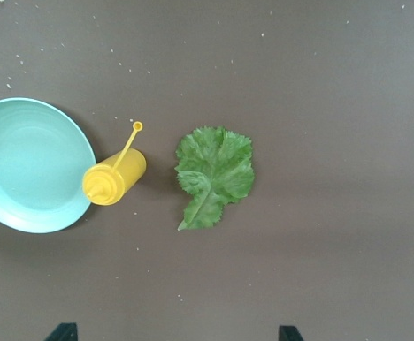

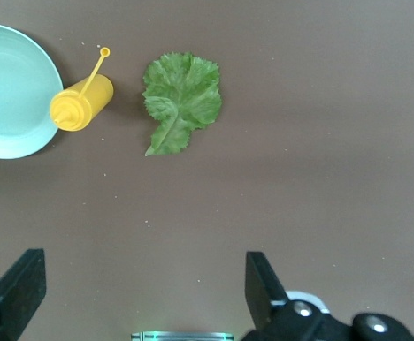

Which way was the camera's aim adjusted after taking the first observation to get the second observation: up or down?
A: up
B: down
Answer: B
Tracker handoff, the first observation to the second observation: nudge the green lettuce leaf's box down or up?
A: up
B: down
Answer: A
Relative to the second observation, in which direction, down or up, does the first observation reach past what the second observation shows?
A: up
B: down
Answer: A
